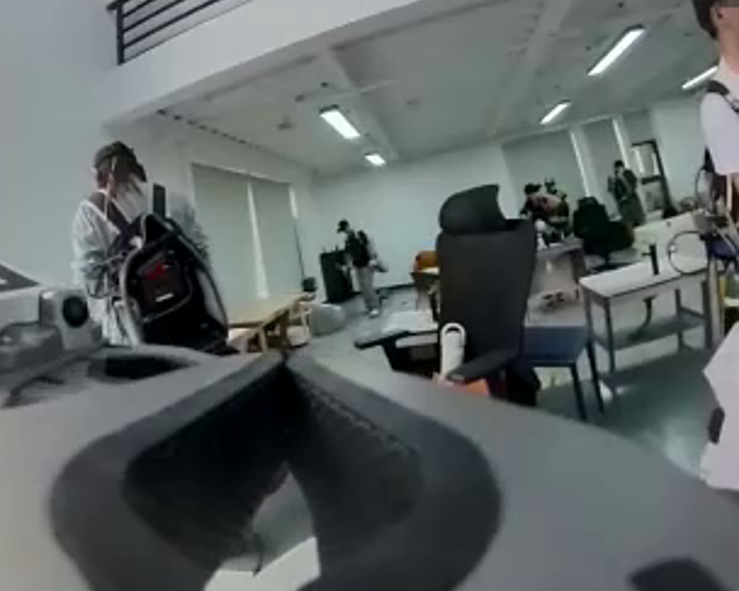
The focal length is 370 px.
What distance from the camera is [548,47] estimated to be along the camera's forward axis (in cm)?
307.6

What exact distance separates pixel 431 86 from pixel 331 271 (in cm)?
305.7

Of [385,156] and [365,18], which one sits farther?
[385,156]

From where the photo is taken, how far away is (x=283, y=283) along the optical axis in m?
5.717

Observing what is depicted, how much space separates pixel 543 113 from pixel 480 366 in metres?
5.089

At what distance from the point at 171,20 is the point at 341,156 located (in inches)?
146.88

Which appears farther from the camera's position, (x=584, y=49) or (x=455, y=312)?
(x=584, y=49)

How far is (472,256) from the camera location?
1.446 m

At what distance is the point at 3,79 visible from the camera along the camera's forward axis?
1.379m

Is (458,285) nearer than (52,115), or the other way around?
(458,285)

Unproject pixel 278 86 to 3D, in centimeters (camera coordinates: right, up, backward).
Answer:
(-79.5, 187.9, -287.7)

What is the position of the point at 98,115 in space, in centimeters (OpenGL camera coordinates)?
(-222.1, 137.0, -222.6)

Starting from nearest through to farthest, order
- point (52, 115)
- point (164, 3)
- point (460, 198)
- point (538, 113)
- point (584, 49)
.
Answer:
1. point (460, 198)
2. point (52, 115)
3. point (164, 3)
4. point (584, 49)
5. point (538, 113)

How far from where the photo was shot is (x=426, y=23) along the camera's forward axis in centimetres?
232.1

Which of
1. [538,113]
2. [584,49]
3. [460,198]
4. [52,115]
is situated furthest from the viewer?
[538,113]

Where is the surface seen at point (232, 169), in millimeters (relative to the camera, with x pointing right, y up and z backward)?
(-1747, 1568, -4257)

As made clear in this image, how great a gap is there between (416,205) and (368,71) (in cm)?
269.8

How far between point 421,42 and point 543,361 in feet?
8.594

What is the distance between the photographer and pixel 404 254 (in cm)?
574.1

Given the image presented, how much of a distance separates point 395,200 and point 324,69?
2.935 metres

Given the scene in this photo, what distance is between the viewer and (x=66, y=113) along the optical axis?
193.0 cm

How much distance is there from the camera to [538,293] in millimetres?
3870

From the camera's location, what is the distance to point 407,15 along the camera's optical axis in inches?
74.29
